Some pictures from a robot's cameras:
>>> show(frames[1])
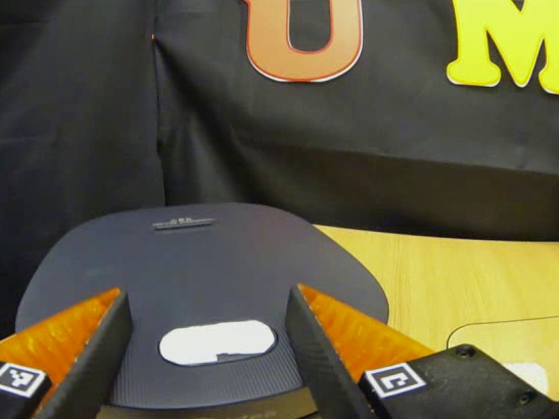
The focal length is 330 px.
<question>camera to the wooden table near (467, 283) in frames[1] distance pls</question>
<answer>46.5cm.</answer>
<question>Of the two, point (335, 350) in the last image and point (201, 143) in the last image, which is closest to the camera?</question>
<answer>Point (335, 350) in the last image.</answer>
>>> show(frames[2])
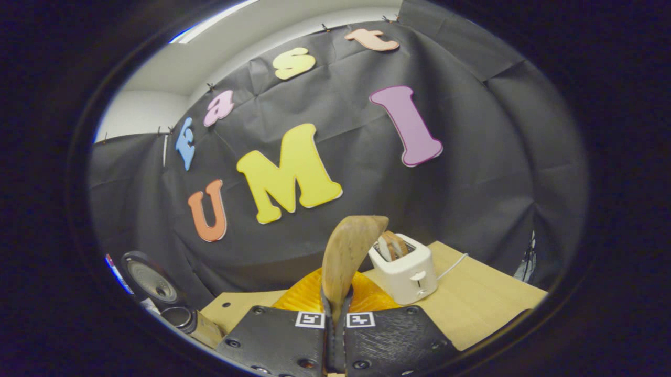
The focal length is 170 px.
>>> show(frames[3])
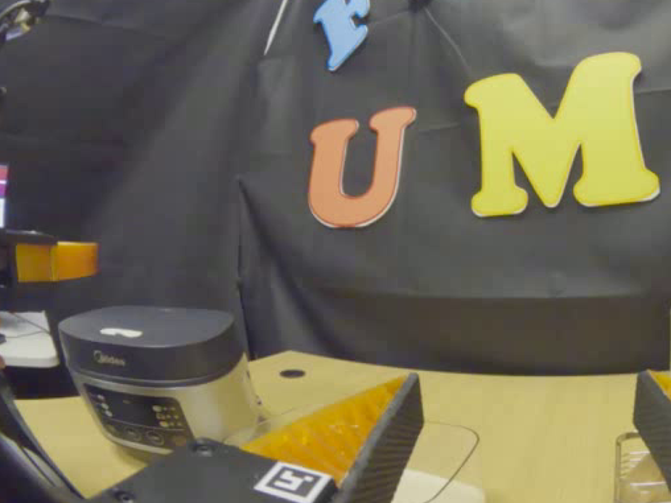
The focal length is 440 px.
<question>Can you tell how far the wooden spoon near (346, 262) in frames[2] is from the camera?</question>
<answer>8.8cm.</answer>
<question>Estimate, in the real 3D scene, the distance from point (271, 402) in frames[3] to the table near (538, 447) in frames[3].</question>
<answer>49.2cm.</answer>
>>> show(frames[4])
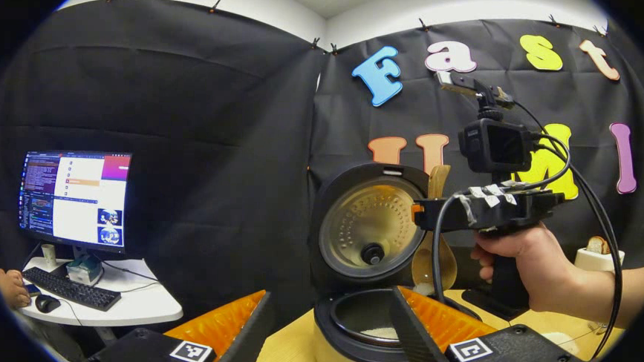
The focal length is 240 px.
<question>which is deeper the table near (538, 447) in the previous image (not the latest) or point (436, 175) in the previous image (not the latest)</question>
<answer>Point (436, 175) in the previous image (not the latest).</answer>
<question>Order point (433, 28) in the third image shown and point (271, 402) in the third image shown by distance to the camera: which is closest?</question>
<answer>Point (271, 402) in the third image shown.</answer>
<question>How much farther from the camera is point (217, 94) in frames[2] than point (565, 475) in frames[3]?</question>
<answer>26.5cm.</answer>
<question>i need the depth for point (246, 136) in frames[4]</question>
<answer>90.5cm.</answer>
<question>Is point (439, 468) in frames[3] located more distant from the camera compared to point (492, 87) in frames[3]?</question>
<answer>No.</answer>
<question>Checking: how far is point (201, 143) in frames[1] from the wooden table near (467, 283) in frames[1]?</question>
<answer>69.8cm.</answer>
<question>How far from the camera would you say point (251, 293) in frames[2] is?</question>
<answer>69.1cm.</answer>
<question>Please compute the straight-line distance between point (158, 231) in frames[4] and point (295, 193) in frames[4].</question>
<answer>59.9cm.</answer>
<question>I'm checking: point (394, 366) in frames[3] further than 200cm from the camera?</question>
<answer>No.</answer>
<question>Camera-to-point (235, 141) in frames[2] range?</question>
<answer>62.2cm.</answer>
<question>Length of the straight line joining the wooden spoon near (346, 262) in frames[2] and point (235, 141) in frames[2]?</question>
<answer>77.1cm.</answer>
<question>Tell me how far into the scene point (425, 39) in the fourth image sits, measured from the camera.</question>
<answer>84.4cm.</answer>
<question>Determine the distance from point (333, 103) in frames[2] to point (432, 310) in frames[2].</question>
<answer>78.2cm.</answer>
